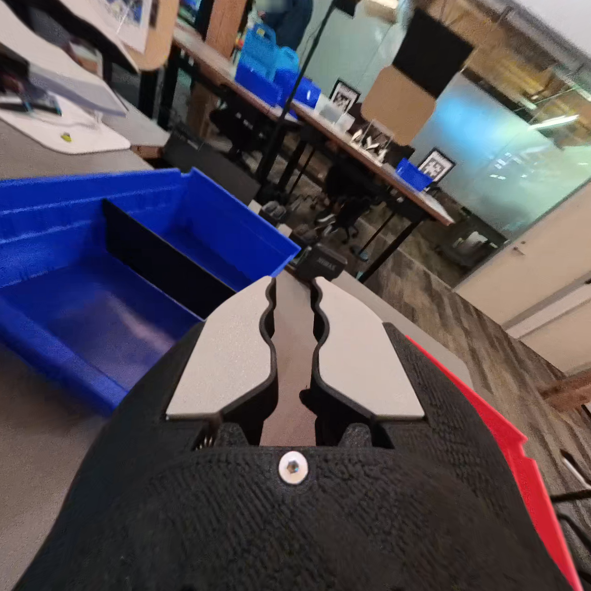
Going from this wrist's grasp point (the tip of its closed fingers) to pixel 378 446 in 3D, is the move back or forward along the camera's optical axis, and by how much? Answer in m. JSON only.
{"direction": "back", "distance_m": 0.080}

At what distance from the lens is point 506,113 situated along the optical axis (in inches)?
108.29

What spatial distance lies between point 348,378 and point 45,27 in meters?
0.325

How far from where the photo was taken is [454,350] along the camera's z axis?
2.376 metres

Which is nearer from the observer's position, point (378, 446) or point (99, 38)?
point (378, 446)

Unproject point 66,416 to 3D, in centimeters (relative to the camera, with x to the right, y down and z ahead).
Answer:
(-18.9, 10.0, 20.5)

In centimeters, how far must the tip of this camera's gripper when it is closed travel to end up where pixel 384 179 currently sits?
162.5

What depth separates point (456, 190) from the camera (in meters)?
3.233

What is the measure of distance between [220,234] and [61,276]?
21.3cm

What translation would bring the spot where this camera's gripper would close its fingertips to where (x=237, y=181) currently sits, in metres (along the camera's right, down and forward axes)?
(-0.139, -0.264, 0.449)

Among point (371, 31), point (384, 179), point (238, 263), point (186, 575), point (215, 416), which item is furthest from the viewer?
point (371, 31)

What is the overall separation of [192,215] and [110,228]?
0.461ft

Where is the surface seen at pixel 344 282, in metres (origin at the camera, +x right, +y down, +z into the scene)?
(0.121, -0.032, 0.613)

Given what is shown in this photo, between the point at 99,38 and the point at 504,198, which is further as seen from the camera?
the point at 504,198

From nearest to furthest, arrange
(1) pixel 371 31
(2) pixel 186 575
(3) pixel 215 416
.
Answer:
(2) pixel 186 575, (3) pixel 215 416, (1) pixel 371 31

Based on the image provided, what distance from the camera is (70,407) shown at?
0.689 ft

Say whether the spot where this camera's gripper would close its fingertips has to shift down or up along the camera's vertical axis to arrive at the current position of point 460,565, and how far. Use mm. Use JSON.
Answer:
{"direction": "down", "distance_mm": 50}

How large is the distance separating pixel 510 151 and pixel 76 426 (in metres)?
4.188

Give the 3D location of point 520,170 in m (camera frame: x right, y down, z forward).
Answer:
(2.655, -1.483, 2.932)

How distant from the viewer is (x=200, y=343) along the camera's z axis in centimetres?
8.5

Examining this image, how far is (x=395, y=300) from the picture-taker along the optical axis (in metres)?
2.479

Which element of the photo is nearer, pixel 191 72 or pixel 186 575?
pixel 186 575

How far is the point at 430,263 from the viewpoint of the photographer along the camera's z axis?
418.0 cm

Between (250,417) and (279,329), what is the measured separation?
32.4 cm

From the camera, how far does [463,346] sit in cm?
256.0

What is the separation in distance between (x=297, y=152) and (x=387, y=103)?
0.758m

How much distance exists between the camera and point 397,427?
2.41 inches
